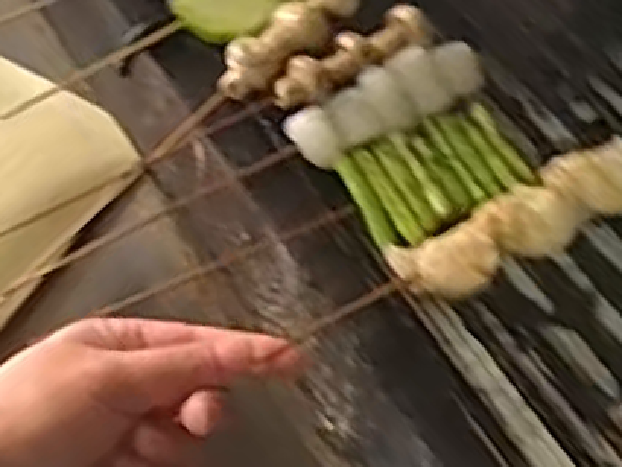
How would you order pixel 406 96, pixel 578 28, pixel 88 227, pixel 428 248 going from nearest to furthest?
pixel 428 248, pixel 406 96, pixel 578 28, pixel 88 227

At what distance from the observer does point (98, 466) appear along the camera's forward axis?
38.7 centimetres

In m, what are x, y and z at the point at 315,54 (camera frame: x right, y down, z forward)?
(0.001, -0.084, 0.508)

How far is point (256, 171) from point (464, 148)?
0.094 metres

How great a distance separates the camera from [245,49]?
49.4cm

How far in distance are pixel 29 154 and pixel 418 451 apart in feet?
0.958

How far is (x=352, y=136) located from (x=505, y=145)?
71 mm

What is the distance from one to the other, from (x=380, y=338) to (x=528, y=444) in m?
0.071

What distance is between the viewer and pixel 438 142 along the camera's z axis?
0.498 m

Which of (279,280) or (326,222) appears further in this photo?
(279,280)

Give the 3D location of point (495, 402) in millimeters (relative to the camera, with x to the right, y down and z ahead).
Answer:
(73, 68, 465)

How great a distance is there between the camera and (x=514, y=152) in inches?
19.88

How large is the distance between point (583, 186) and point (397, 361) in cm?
11.2

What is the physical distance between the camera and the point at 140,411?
387 millimetres

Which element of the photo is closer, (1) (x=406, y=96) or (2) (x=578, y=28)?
(1) (x=406, y=96)

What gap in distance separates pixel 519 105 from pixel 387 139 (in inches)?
3.85

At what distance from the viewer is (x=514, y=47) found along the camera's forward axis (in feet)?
1.858

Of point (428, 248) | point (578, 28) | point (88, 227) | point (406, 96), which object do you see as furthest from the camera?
point (88, 227)

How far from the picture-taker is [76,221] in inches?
24.61

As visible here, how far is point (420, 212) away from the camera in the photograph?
479mm

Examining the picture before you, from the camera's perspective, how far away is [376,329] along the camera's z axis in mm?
458

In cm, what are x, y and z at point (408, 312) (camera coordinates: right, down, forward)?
(3.9, 3.3, 46.9)

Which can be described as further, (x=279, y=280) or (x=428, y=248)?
(x=279, y=280)
